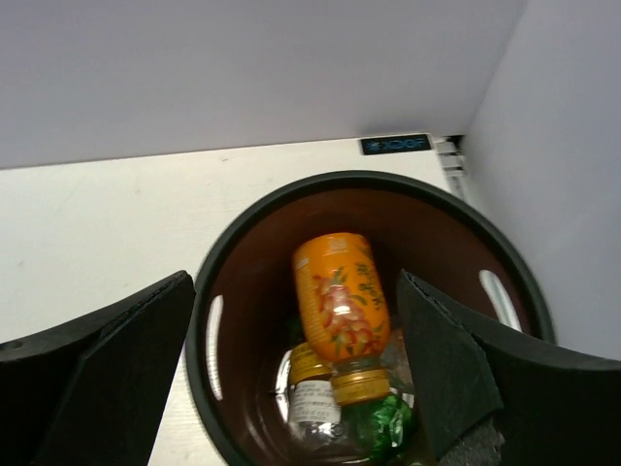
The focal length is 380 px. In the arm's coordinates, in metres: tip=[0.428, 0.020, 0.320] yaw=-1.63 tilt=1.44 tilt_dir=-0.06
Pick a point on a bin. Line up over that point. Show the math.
Bin: pixel (419, 228)
Where the gripper would land: (315, 403)
Gap right in the picture ≈ 0.079 m
Gap up in the picture ≈ 0.083 m
Picture right, in the arm's axes = (cos(yaw), sin(yaw)) = (cos(-1.63), sin(-1.63)) = (-0.059, -0.998)
Picture up, in the arm's axes = (-sin(yaw), cos(yaw)) = (0.998, -0.059)
Move = gap right * picture right + gap up * picture up = 0.079 * (-0.059, -0.998) + 0.083 * (0.998, -0.059) = (0.078, -0.084) m
Target = tip + move = (0.428, 0.020) + (0.078, -0.084) = (0.506, -0.064) m
Length of the move = sqrt(0.078^2 + (-0.084)^2) = 0.115 m
Lined up before moving (within 0.02 m)? 0.115 >= 0.02, so no
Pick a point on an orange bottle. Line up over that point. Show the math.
Orange bottle: pixel (343, 311)
Where the gripper would land: (315, 403)
Gap right in the picture ≈ 0.024 m
Gap up in the picture ≈ 0.027 m
Picture right, in the arm's axes = (cos(yaw), sin(yaw)) = (cos(-1.63), sin(-1.63)) = (-0.059, -0.998)
Picture up, in the arm's axes = (-sin(yaw), cos(yaw)) = (0.998, -0.059)
Move = gap right * picture right + gap up * picture up = 0.024 * (-0.059, -0.998) + 0.027 * (0.998, -0.059) = (0.026, -0.026) m
Target = tip + move = (0.428, 0.020) + (0.026, -0.026) = (0.454, -0.006) m
Length of the move = sqrt(0.026^2 + (-0.026)^2) = 0.037 m
Lined up before moving (within 0.02 m)? 0.037 >= 0.02, so no
